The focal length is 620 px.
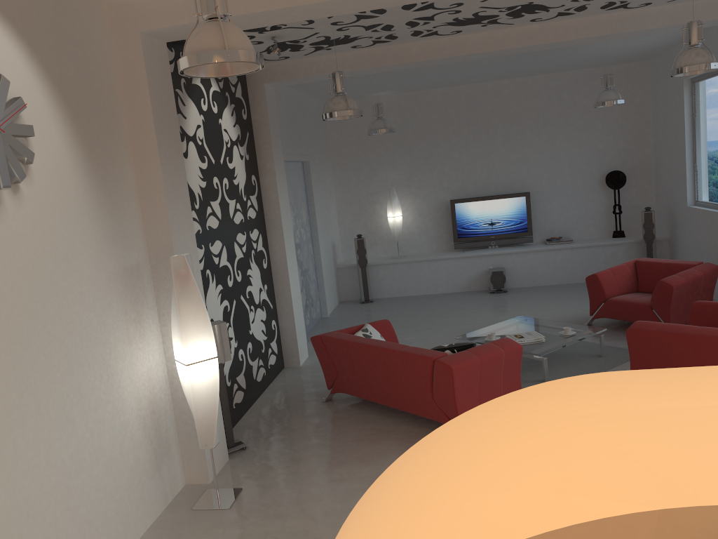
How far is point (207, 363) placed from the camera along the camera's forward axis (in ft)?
13.9

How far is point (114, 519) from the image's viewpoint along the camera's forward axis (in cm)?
381

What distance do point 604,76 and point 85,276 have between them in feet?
22.8

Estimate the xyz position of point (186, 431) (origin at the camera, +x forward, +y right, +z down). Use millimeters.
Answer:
(4677, -1295, 1221)

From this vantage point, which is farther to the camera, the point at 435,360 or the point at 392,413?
the point at 392,413

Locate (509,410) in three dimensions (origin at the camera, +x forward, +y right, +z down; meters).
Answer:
(1.20, 0.29, 0.27)

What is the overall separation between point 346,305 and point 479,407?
30.8ft

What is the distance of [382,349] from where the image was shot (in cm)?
519

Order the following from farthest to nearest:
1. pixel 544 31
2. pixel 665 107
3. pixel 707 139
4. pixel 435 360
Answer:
pixel 665 107
pixel 707 139
pixel 544 31
pixel 435 360

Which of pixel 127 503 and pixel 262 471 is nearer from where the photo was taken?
pixel 127 503

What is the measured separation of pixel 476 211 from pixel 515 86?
2210mm

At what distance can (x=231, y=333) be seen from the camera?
5925 mm

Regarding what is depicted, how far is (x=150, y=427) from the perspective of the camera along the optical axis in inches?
170

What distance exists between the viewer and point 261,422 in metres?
5.82

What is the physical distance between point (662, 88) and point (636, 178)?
5.04 feet

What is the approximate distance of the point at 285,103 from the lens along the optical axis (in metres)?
8.50

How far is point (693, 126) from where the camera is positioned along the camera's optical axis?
8891 millimetres

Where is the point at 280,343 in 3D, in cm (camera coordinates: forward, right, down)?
(739, -94, 88)

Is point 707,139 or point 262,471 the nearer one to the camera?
point 262,471

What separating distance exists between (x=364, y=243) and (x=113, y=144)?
6.61 metres

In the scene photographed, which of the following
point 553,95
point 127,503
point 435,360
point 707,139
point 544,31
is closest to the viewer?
point 127,503

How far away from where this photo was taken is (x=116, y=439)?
3904 millimetres

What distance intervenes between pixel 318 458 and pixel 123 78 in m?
3.17
